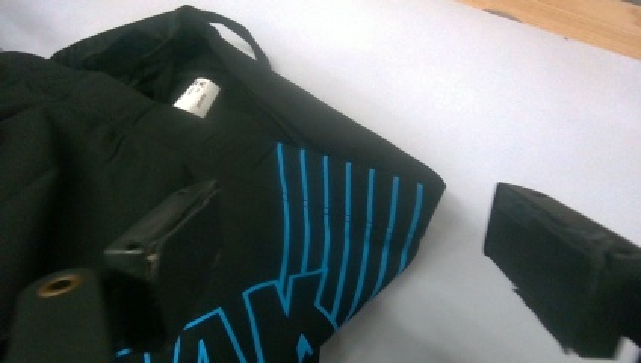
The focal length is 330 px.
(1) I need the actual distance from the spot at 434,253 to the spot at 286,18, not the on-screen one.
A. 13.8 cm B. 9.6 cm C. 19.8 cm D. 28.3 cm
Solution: C
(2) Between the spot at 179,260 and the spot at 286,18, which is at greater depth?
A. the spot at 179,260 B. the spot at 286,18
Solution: B
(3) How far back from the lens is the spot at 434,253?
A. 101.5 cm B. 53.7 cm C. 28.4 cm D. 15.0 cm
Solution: D
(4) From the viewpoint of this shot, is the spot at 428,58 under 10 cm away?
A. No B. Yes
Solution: A
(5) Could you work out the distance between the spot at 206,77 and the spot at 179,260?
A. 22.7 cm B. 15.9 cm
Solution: B
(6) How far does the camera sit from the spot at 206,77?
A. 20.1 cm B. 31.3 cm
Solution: A
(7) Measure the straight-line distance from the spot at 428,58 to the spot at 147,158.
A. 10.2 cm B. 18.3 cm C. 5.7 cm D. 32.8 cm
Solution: B
